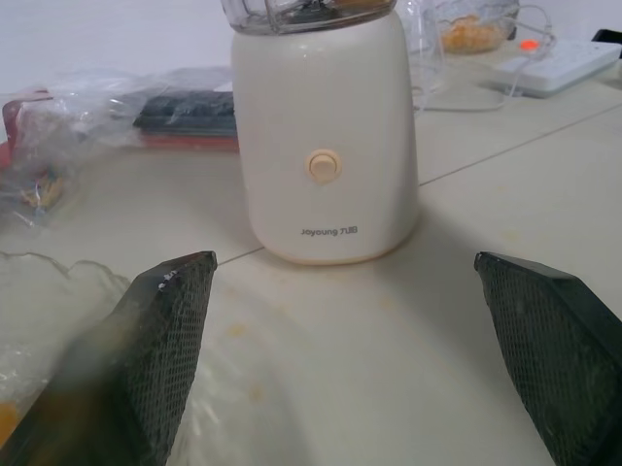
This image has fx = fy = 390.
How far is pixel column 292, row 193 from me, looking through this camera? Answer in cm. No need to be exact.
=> Depth: 26 cm.
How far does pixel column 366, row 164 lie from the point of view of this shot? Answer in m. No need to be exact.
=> Roughly 0.25 m.
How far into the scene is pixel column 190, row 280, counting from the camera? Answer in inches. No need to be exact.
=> Estimated at 3 in.
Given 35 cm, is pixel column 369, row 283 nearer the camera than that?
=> Yes.
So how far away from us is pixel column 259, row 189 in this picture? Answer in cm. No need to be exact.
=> Somewhere near 27 cm.
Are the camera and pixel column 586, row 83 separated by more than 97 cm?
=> No.
